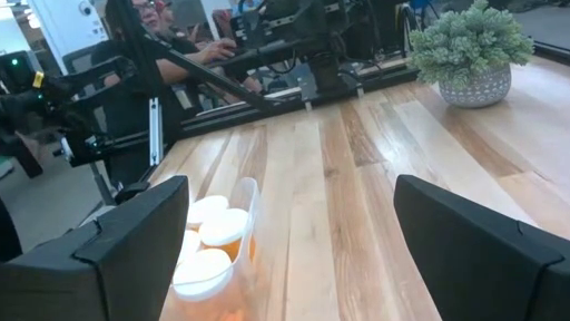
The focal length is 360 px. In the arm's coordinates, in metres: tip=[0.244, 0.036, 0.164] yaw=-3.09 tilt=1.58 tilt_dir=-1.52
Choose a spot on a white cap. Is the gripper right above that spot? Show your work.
White cap: pixel (204, 273)
Where the gripper would land: below the image
Error right in the image: about -0.085 m
Error up in the image: about 0.118 m
Image right, in the arm's axes = (cos(yaw), sin(yaw)) = (cos(-3.09), sin(-3.09)) = (-0.999, -0.052)
Image up, in the arm's axes = (-sin(yaw), cos(yaw)) = (0.052, -0.999)
Move = error right * image right + error up * image up = -0.085 * (-0.999, -0.052) + 0.118 * (0.052, -0.999) = (0.091, -0.113) m
New position = tip + move = (0.244, 0.036) + (0.091, -0.113) = (0.335, -0.077) m
Length of the move = sqrt(0.091^2 + (-0.113)^2) = 0.145 m
Lined up (within 0.02 m)? 0.145 >= 0.02, so no
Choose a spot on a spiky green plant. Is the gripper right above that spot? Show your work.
Spiky green plant: pixel (473, 40)
Where the gripper would land: below the image
Error right in the image: about 0.251 m
Error up in the image: about 0.367 m
Image right, in the arm's axes = (cos(yaw), sin(yaw)) = (cos(-3.09), sin(-3.09)) = (-0.999, -0.052)
Image up, in the arm's axes = (-sin(yaw), cos(yaw)) = (0.052, -0.999)
Move = error right * image right + error up * image up = 0.251 * (-0.999, -0.052) + 0.367 * (0.052, -0.999) = (-0.232, -0.380) m
New position = tip + move = (0.244, 0.036) + (-0.232, -0.380) = (0.012, -0.344) m
Length of the move = sqrt((-0.232)^2 + (-0.380)^2) = 0.445 m
Lined up (within 0.02 m)? 0.445 >= 0.02, so no
